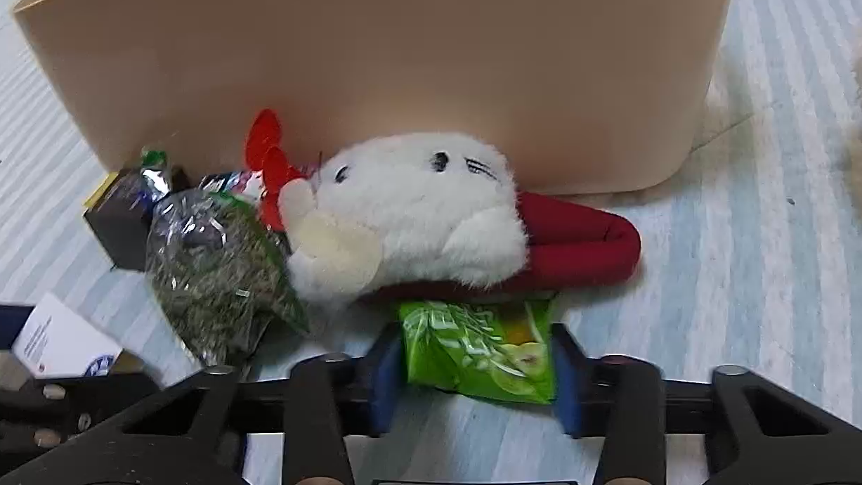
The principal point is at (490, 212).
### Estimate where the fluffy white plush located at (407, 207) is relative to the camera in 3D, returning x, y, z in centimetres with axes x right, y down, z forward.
(-2.0, -0.2, 14.4)

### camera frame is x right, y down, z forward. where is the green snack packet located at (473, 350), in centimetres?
(-0.2, 3.7, 14.3)

